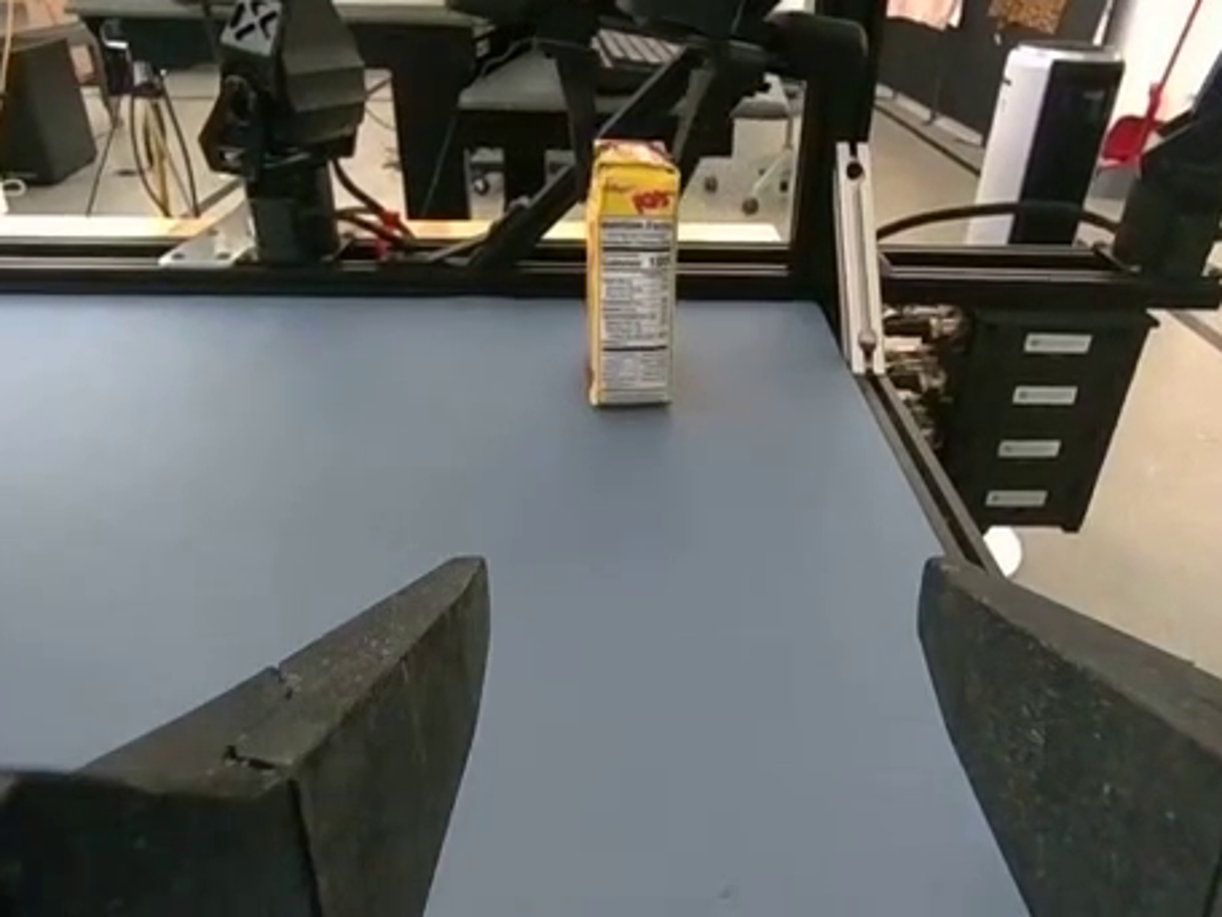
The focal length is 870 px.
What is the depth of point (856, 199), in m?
0.53
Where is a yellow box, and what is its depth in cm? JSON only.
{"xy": [631, 197], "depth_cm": 39.8}
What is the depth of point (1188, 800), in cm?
6.2
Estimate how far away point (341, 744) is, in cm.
6.5
